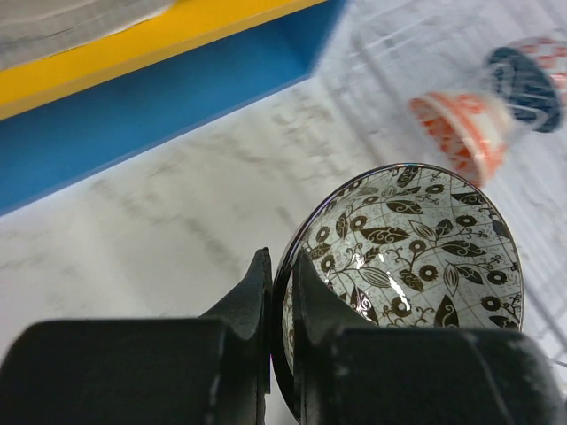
Q1. Is the point at (116,138) more distant from the camera than 800 millimeters? Return JSON.
A1. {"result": false}

Q2. Checking: how far is the point at (123,328) from my camera right now? Use millimeters. Return JSON.
A2. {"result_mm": 34}

Q3. So how far away from us is the point at (12,328) in this picture? Use millimeters. Return JSON.
A3. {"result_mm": 297}

Q4. Depth estimate for the point at (426,240), please. Use millimeters. Return JSON.
A4. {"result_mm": 172}

